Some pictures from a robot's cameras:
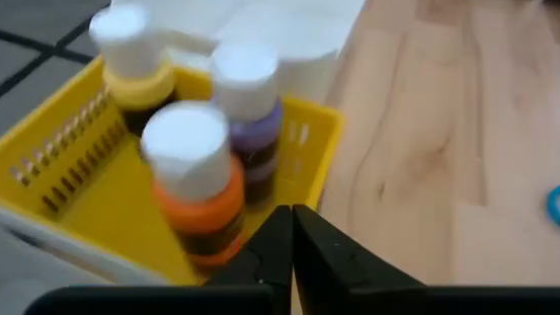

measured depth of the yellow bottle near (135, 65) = 144 millimeters
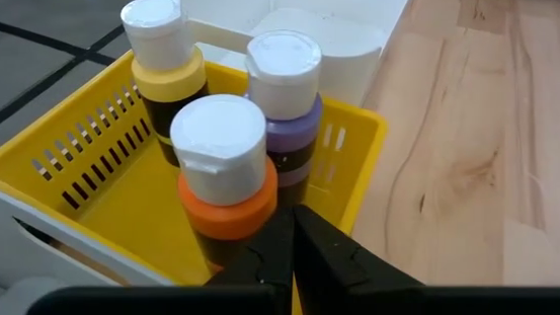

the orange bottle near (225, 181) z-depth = 88 millimeters
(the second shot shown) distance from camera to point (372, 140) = 158 millimeters
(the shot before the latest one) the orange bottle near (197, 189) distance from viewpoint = 103 millimeters
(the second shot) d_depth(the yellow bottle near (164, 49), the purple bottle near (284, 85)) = 24 millimeters
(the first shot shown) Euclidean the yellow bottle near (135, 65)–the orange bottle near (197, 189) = 77 millimeters
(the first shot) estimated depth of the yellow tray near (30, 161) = 165 millimeters
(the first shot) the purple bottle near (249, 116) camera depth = 132 millimeters
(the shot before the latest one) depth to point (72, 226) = 183 millimeters
